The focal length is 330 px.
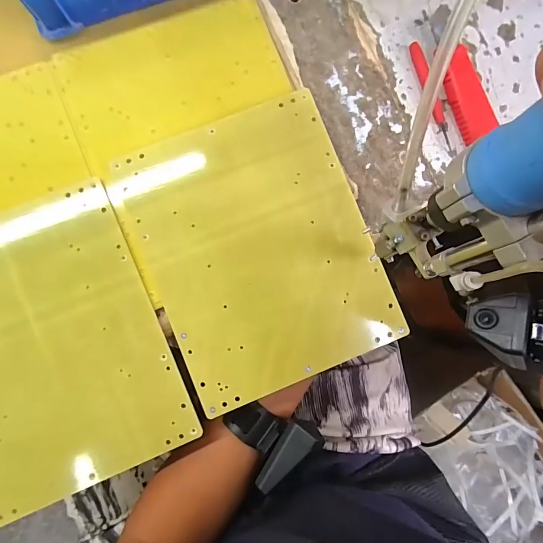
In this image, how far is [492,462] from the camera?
637mm

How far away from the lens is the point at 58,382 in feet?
0.94

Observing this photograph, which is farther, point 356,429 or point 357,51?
point 356,429

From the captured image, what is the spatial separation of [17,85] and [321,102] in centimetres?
27.8

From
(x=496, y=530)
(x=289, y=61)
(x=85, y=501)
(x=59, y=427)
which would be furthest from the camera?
(x=496, y=530)

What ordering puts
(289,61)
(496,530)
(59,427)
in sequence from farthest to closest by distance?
(496,530) → (289,61) → (59,427)

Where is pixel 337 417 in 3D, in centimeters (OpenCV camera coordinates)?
(8.0, 17.5, 40.2)

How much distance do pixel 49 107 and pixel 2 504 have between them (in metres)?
0.34

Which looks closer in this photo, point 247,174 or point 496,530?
point 247,174

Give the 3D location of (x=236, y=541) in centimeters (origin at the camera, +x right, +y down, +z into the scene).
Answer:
(-3.2, 24.2, 30.1)

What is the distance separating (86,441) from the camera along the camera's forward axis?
287 mm

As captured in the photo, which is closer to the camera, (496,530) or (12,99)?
(12,99)

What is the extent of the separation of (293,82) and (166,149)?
0.14 m

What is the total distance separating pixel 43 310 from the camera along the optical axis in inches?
11.27

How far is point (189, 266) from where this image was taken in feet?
0.98

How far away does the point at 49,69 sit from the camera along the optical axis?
0.994 feet

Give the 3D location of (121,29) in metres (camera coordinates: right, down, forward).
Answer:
(-0.139, -0.224, 0.310)

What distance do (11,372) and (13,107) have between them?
0.770ft

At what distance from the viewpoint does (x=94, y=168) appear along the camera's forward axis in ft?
0.98

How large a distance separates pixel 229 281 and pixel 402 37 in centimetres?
29.0

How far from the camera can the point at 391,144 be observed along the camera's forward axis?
1.058 feet

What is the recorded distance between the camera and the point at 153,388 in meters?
0.29

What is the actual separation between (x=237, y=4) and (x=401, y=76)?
0.561 ft
